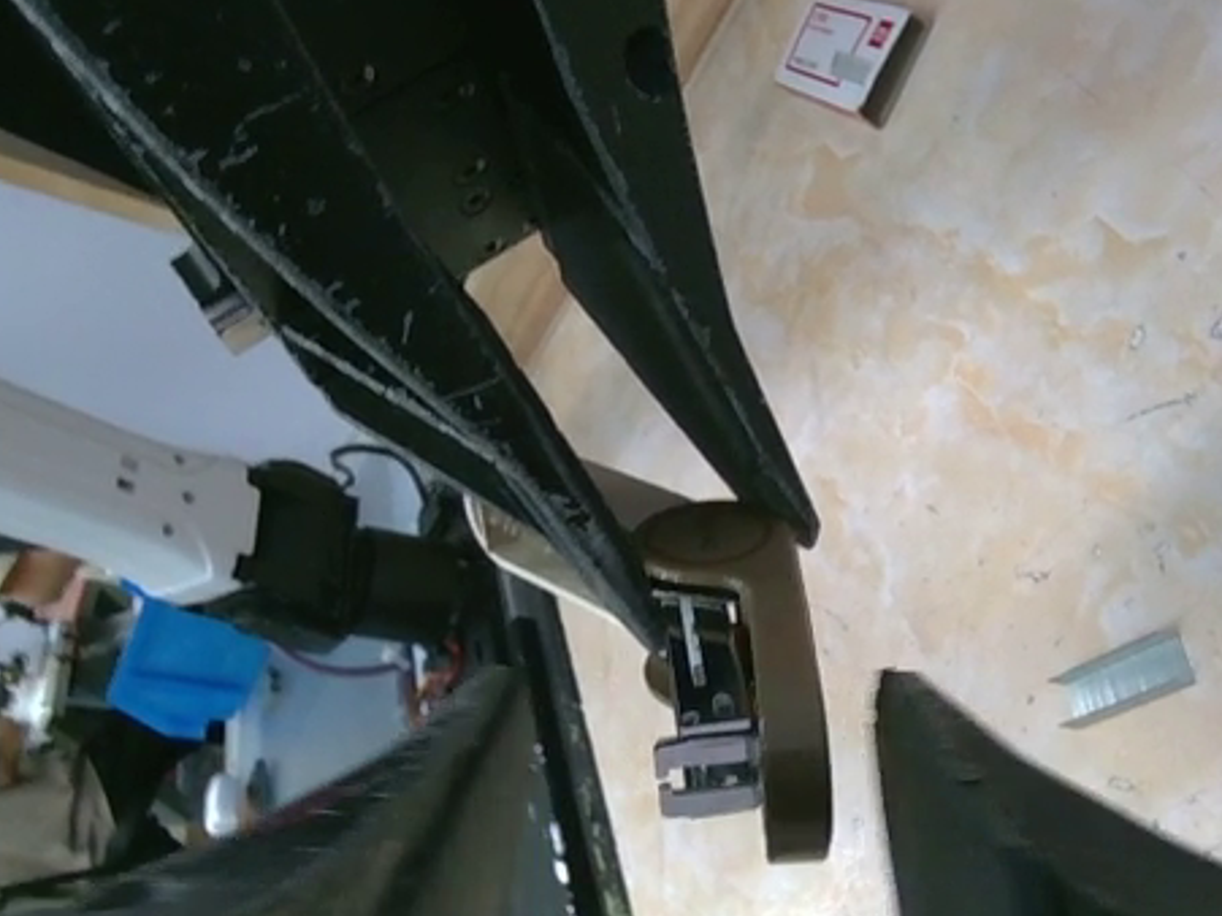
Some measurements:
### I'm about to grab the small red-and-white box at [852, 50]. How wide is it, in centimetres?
3.8 centimeters

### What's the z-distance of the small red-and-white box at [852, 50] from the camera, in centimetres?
38.7 centimeters

